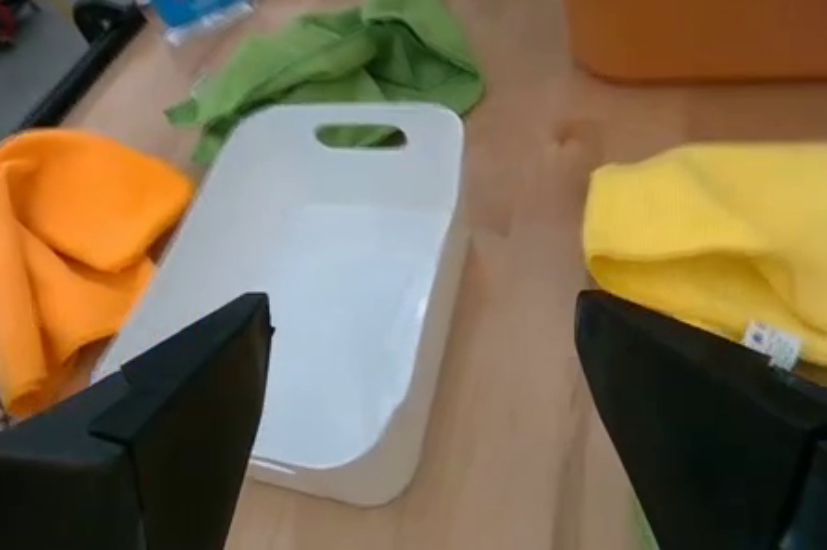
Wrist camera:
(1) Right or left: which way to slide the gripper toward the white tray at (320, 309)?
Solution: left
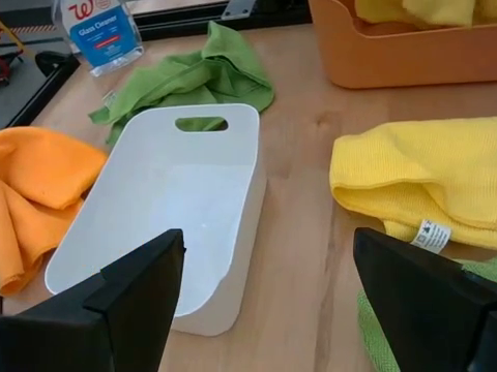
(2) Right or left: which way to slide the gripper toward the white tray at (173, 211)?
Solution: left
